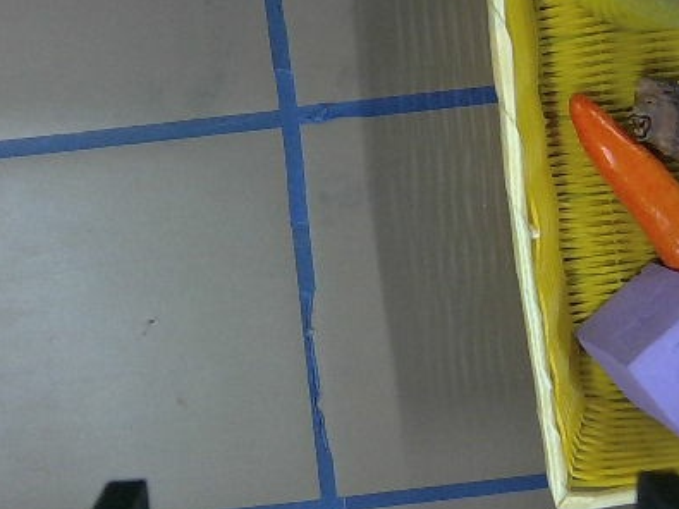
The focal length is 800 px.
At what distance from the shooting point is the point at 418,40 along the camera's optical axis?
43.3 cm

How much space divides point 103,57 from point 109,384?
0.622 ft

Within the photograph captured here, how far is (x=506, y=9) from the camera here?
367 mm

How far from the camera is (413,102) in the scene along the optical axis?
0.44 metres

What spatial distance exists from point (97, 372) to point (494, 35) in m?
0.29

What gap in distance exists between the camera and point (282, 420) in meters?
0.48

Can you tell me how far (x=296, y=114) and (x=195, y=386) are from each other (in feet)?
0.56

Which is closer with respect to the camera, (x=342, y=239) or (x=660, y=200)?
(x=660, y=200)

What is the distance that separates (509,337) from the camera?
18.80 inches

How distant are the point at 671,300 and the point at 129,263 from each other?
294 mm

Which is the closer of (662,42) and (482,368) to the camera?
(662,42)

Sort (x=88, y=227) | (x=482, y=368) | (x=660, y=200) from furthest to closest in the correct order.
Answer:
(x=482, y=368)
(x=88, y=227)
(x=660, y=200)

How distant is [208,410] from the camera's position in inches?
18.92

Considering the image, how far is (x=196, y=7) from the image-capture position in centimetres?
42.4

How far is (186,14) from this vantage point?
42.5 centimetres

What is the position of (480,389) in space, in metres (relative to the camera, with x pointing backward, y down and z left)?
(-0.485, 0.080, -0.084)

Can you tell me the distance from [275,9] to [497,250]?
0.607 feet

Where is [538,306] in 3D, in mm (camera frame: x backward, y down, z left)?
(-398, 26, -98)

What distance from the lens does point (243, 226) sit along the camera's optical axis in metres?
0.45

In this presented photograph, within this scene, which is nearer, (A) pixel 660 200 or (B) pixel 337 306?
(A) pixel 660 200

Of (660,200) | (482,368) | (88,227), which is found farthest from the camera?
(482,368)

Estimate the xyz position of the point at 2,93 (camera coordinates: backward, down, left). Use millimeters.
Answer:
(-431, -88, 185)

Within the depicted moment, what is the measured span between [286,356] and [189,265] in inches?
3.07
